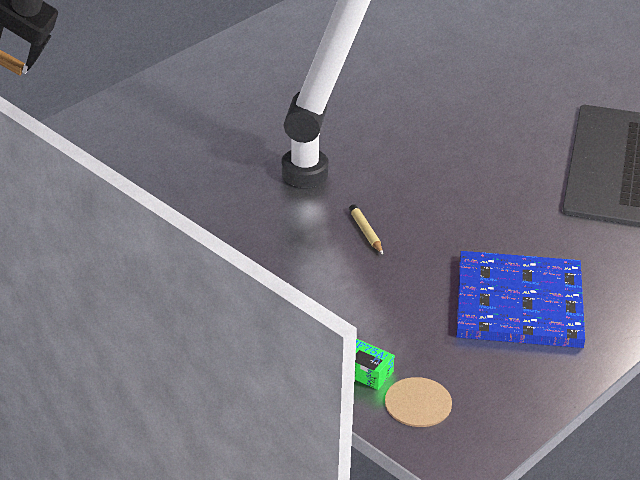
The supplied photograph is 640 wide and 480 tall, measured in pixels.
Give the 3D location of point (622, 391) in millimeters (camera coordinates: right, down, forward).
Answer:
(708, 354, 3360)

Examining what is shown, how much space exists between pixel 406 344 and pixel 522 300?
8.22 inches

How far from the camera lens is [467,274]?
2355 mm

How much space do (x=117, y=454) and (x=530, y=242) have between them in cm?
83.0

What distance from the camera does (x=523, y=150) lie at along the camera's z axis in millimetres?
2665

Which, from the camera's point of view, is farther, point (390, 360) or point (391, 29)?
point (391, 29)

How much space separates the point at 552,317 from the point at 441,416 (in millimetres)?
278

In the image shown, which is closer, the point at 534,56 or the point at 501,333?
the point at 501,333

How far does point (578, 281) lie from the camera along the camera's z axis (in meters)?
2.35

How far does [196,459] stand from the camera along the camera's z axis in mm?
1860

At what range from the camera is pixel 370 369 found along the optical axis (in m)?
2.15

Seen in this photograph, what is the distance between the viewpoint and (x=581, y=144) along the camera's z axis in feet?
8.74

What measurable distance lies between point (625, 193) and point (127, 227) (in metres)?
1.14

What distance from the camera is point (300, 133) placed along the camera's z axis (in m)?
2.49

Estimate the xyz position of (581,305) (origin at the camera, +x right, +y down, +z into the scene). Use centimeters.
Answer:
(41.9, 10.5, 230.1)

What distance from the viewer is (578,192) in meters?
2.55

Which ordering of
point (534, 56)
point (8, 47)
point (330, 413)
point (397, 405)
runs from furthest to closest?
point (8, 47) → point (534, 56) → point (397, 405) → point (330, 413)
